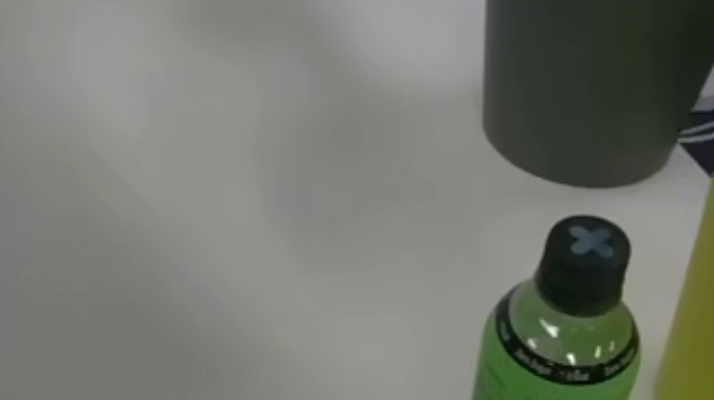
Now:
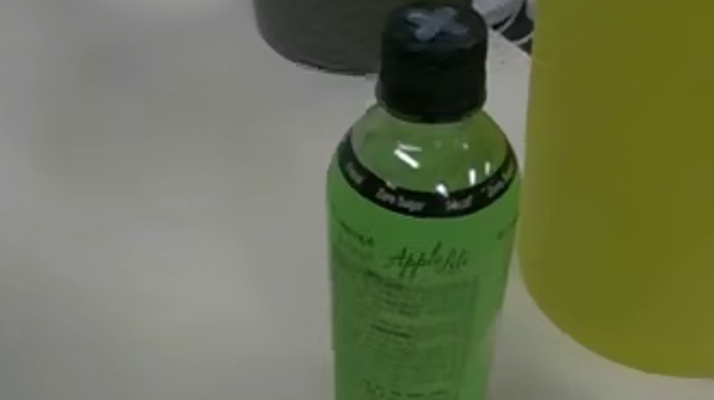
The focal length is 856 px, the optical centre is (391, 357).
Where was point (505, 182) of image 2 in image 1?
[621, 365]
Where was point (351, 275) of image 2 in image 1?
out of view
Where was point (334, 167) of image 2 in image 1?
[492, 317]
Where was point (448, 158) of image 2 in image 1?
[580, 338]
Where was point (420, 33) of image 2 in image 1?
[575, 247]
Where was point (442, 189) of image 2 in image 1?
[571, 358]
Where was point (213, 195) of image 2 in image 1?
[407, 270]
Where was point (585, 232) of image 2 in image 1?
[709, 393]
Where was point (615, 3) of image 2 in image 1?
out of view
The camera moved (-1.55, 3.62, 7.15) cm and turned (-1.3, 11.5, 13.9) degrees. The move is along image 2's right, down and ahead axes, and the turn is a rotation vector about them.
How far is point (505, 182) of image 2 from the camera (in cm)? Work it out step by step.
In image 1: (621, 365)
Lens distortion: small
Without the rotation = (621, 365) rotated by (1.3, -11.5, -13.9) degrees = (439, 312)
Shift in y = 312 - 182 = 130 px
Pixels from centre = 312 - 357 = -45 px
Depth = (focal length * move down - pixels from centre * move ahead) / shift = (856 * 3.62 - (-45) * 7.15) / 130 = (3098.72 - (-321.75)) / 130 = 3420.47 / 130 = 26.3 cm
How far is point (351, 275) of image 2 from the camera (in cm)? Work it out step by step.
In image 1: out of view, so can't triangulate
Depth by eye ≈ 27.9 cm
